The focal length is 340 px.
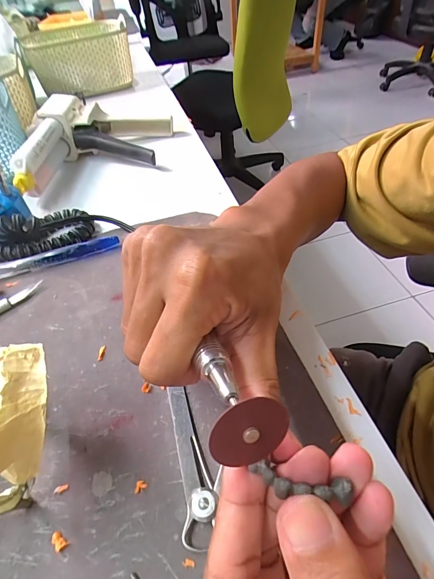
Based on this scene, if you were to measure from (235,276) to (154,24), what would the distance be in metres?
2.573

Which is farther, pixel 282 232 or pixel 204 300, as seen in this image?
pixel 282 232

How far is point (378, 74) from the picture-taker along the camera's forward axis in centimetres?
233.6

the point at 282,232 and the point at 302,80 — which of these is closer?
the point at 282,232

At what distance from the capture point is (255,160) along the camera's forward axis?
1.718 metres

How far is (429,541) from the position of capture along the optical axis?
14.7 cm

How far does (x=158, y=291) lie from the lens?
0.477ft

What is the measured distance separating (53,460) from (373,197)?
323 mm

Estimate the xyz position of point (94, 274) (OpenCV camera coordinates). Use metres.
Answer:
(-0.100, -0.012, 0.276)

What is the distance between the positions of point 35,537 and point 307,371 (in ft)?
0.529

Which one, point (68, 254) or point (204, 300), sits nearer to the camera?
point (204, 300)

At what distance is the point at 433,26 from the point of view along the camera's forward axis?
188.7 centimetres

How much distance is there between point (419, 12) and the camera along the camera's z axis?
1.852 metres

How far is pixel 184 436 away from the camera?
18.0 cm

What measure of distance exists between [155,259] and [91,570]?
0.454ft

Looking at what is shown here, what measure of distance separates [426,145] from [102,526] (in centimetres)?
34.2

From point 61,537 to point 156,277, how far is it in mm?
128

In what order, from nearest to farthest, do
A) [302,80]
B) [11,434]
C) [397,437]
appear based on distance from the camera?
[11,434], [397,437], [302,80]

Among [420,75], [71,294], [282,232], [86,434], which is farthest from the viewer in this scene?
[420,75]

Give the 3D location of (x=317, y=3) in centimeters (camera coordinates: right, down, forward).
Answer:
(63.8, -180.8, 213.3)

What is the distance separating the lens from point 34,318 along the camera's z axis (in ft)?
0.814

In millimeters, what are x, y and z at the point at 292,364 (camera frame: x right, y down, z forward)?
(46, 46, 207)

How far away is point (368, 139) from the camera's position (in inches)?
13.14
